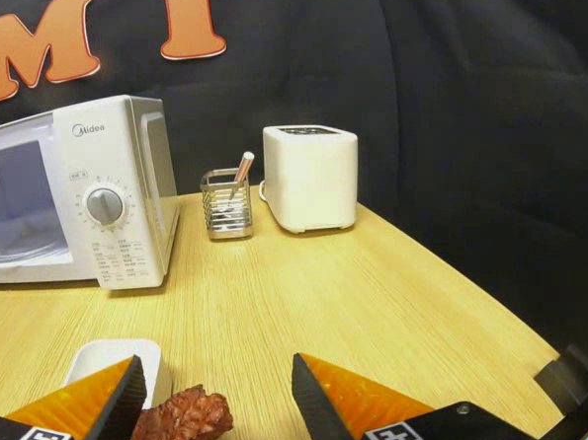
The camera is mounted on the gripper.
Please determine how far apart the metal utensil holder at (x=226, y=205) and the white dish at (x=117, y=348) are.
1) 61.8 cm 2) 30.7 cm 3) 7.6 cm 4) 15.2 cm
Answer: 2
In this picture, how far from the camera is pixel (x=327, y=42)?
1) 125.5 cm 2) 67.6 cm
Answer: 2
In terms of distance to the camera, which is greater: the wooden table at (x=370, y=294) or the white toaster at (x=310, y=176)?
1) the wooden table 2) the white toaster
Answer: 2
